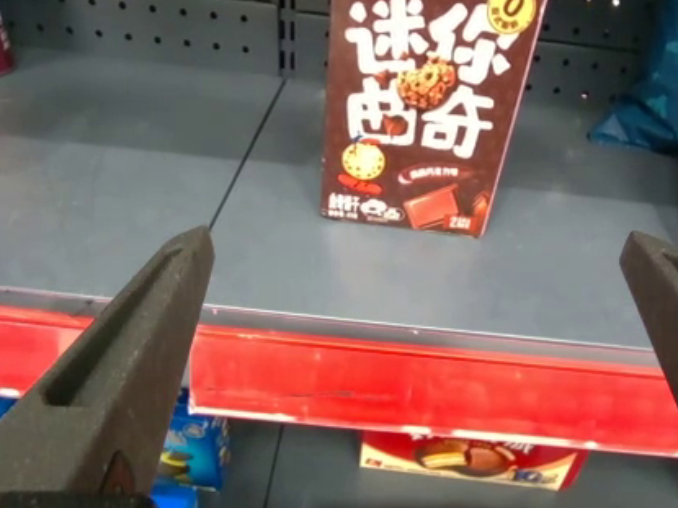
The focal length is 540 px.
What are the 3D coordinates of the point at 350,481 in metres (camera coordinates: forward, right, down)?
(0.570, 0.013, 0.245)

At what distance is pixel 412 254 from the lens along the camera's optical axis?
265 mm

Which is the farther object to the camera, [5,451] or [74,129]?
[74,129]

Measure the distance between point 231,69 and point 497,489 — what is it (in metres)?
0.498

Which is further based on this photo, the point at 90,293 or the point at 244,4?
the point at 244,4

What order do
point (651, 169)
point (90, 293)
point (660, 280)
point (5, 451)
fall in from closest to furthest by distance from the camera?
1. point (5, 451)
2. point (660, 280)
3. point (90, 293)
4. point (651, 169)

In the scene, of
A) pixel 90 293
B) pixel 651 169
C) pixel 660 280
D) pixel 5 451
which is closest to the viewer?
pixel 5 451

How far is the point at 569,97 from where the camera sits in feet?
1.360

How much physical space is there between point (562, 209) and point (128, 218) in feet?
0.784

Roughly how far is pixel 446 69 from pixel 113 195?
7.39 inches

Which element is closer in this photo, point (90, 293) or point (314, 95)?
point (90, 293)

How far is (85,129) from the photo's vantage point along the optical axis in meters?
0.352

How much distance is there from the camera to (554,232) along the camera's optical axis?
284 millimetres

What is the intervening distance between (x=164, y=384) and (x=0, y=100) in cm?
37.0

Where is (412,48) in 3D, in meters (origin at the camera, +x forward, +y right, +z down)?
(0.230, 0.032, -0.089)

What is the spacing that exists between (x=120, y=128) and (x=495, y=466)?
48.2 centimetres

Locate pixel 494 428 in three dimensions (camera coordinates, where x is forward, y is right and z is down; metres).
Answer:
(0.232, 0.070, 0.078)

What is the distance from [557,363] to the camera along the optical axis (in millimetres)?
221

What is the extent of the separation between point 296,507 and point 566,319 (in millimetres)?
420

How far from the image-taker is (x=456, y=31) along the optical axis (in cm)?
22.2

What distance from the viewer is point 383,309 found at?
0.235m

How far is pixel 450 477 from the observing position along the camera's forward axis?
57.4 cm

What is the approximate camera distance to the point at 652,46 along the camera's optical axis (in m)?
0.342
